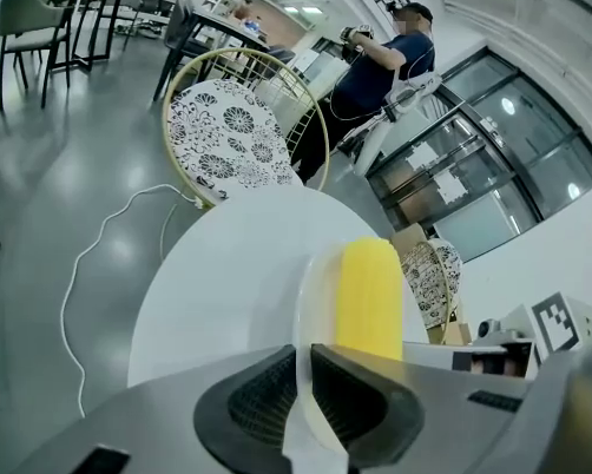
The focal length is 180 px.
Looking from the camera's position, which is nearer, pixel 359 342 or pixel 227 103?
pixel 359 342

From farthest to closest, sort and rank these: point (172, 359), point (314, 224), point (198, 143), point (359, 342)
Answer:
point (198, 143) → point (314, 224) → point (359, 342) → point (172, 359)

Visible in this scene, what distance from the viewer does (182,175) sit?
333 millimetres

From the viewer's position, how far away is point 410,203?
3.18 metres

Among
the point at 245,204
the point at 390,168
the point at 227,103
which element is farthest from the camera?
the point at 390,168

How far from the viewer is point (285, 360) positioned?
0.08 m

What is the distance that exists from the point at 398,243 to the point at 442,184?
5.113 ft

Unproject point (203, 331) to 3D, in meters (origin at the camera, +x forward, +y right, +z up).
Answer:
(0.093, -0.058, -0.057)

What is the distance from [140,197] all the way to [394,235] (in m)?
3.15

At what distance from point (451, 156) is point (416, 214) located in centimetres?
134.1

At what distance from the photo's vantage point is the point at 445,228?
2.71 m

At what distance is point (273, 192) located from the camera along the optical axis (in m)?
0.21

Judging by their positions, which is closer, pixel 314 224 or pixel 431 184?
pixel 314 224

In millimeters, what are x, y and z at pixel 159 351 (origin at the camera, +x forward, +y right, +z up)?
(71, -75, -60)

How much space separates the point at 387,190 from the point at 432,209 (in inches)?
39.19

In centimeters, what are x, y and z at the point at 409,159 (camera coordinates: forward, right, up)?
(321.0, 230.4, 164.5)

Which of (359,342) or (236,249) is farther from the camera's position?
(236,249)

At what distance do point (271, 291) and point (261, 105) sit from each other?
0.61 meters

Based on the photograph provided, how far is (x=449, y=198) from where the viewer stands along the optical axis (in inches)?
104.96

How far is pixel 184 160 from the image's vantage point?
1.107 feet

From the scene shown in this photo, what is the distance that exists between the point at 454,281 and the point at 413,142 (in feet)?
12.86

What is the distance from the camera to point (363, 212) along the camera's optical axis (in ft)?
8.81

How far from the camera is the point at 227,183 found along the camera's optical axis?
400 millimetres
